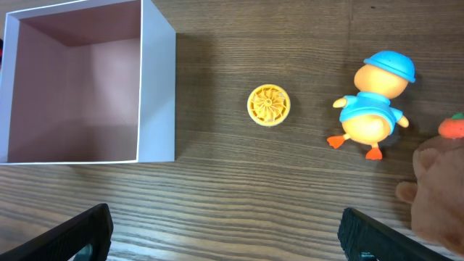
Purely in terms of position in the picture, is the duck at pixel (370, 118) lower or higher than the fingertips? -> higher
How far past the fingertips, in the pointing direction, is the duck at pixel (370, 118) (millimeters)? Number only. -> 153
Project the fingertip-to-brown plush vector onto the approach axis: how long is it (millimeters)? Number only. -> 107
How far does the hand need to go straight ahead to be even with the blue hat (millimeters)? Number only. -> 179
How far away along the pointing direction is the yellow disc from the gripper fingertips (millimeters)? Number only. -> 199
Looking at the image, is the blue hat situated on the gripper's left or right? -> right
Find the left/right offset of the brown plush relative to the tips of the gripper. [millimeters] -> right by 197
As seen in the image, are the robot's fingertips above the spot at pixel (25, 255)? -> yes
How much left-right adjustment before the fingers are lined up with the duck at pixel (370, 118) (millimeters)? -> right by 144
